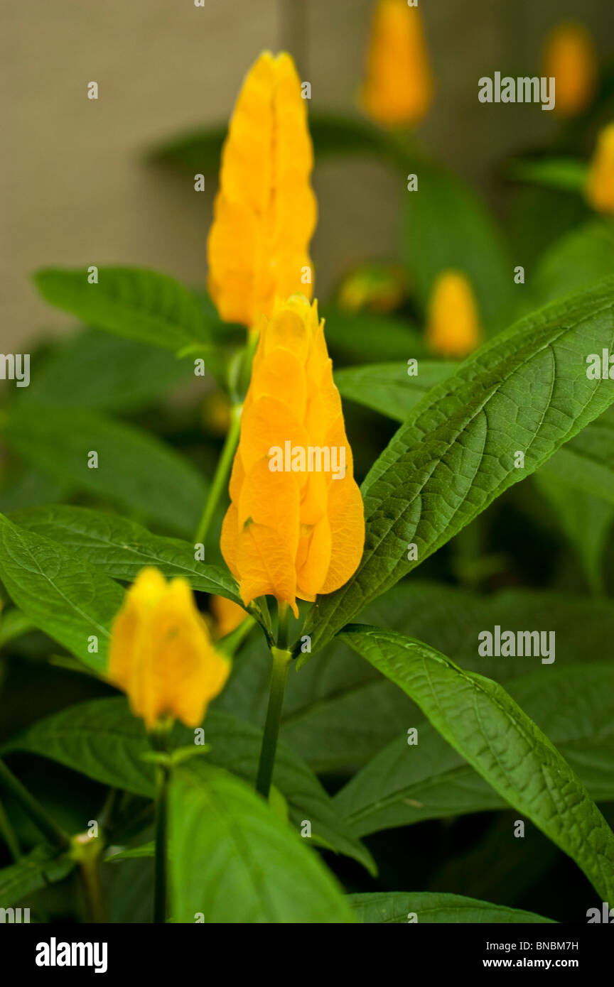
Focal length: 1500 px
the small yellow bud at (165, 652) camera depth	16 inches
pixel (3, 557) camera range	19 inches
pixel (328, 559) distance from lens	18 inches
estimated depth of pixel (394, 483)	19 inches
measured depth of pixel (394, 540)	19 inches
